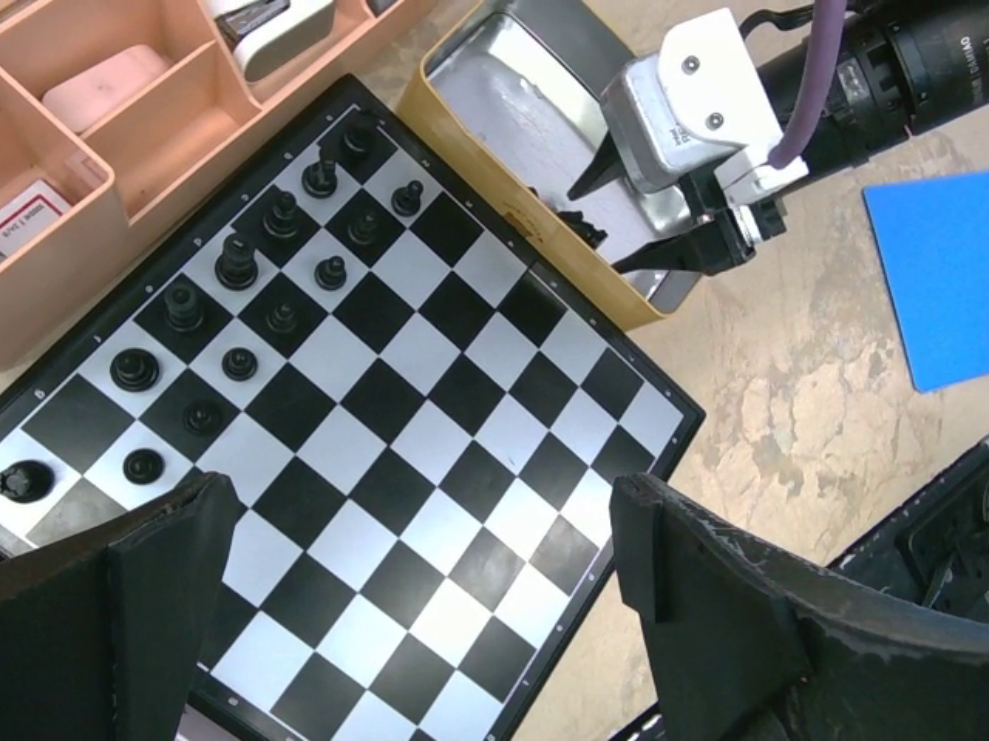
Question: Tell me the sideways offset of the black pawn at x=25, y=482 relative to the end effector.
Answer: Left by 16.2 cm

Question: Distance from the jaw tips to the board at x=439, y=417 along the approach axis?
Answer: Approx. 13.2 cm

